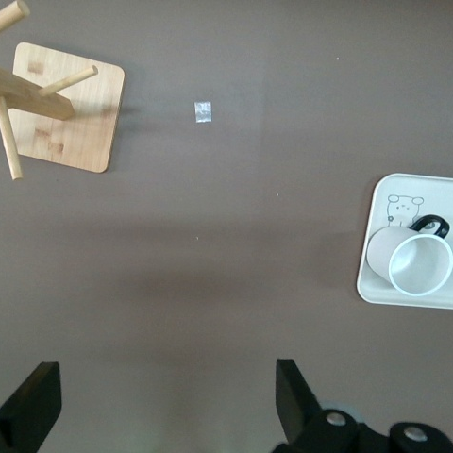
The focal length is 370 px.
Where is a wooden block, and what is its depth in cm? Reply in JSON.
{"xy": [78, 142], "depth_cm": 56.1}
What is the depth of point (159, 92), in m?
0.552
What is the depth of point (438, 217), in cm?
57.2
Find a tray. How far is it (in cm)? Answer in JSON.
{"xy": [403, 197], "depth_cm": 59.0}
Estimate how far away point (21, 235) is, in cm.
59.4
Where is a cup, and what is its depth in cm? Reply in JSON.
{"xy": [411, 259], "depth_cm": 61.4}
